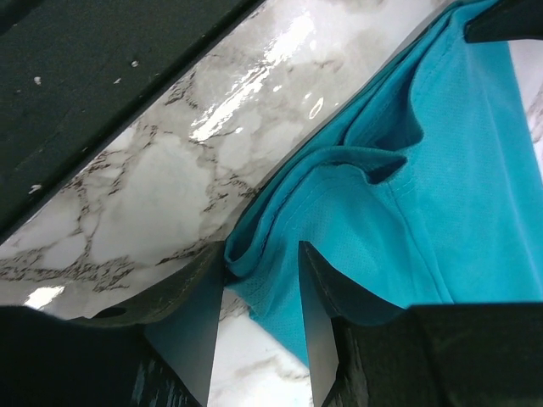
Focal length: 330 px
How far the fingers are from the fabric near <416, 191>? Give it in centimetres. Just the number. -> 9.5
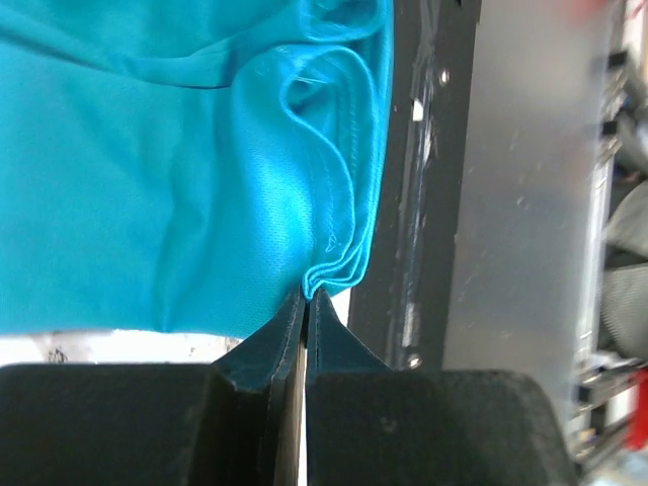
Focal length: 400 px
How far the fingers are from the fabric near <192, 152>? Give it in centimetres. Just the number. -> 9.2
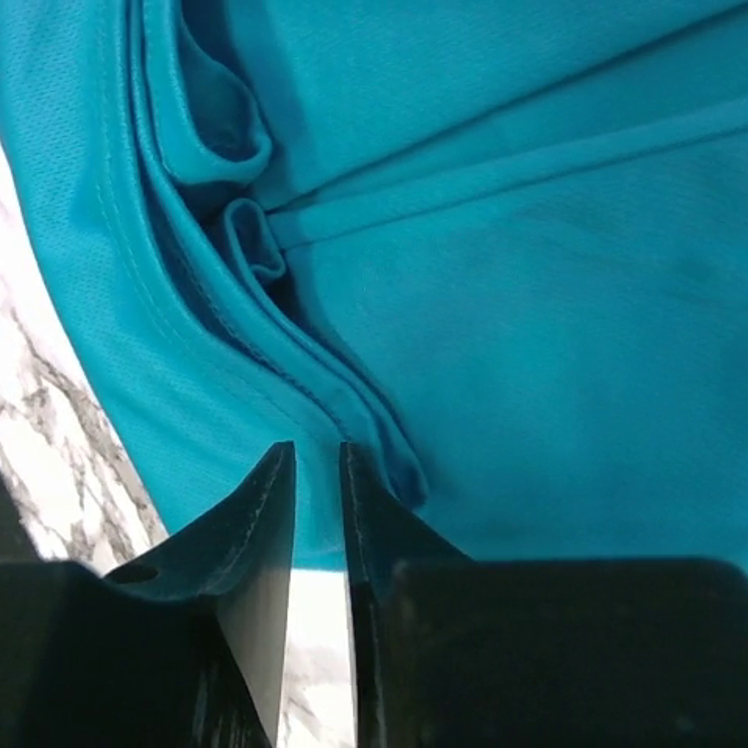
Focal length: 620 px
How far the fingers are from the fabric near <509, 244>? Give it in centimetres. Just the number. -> 6.6
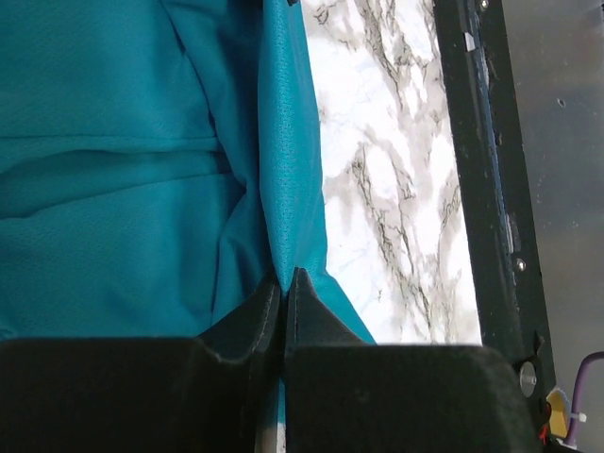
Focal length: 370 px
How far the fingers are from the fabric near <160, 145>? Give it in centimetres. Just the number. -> 7.2
